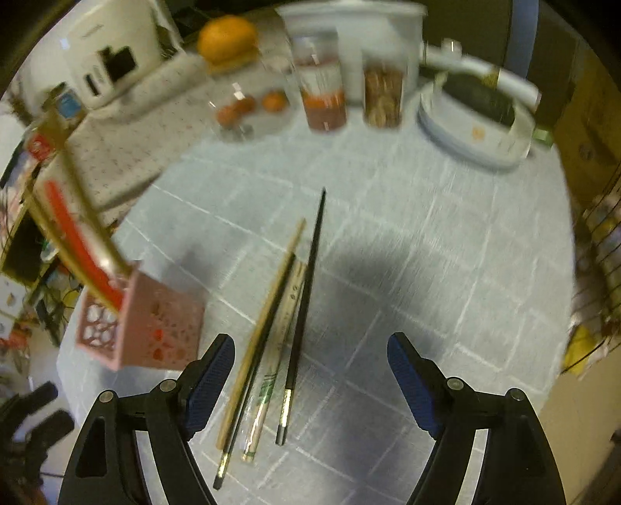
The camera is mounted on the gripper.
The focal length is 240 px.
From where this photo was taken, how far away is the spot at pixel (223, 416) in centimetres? 17.6 cm
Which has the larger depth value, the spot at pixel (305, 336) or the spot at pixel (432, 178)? The spot at pixel (432, 178)
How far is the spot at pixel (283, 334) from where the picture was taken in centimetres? 19.6 cm
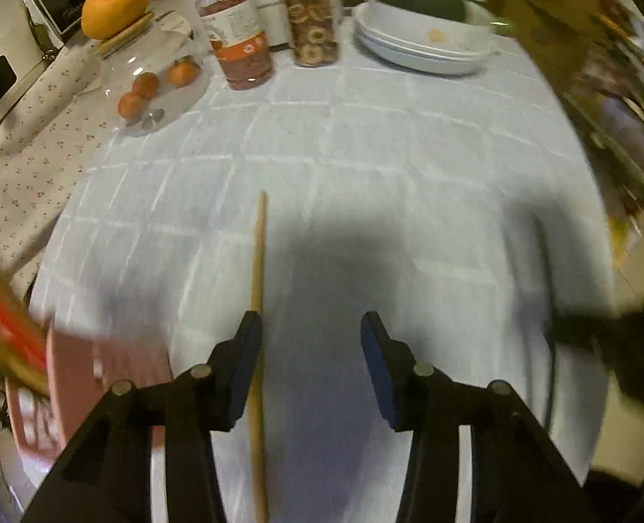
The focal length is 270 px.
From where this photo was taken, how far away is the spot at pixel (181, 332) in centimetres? 16.3 cm
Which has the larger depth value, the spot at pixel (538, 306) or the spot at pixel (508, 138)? The spot at pixel (508, 138)
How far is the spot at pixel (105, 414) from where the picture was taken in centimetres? 4.9 cm
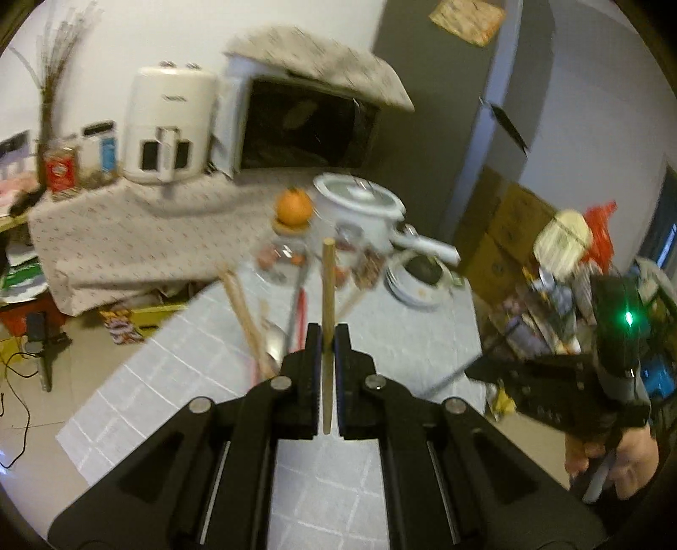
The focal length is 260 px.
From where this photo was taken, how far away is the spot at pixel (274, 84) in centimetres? 48.4 cm
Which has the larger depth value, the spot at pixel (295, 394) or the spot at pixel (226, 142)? The spot at pixel (226, 142)
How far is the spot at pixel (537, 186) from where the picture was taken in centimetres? 117.3 cm
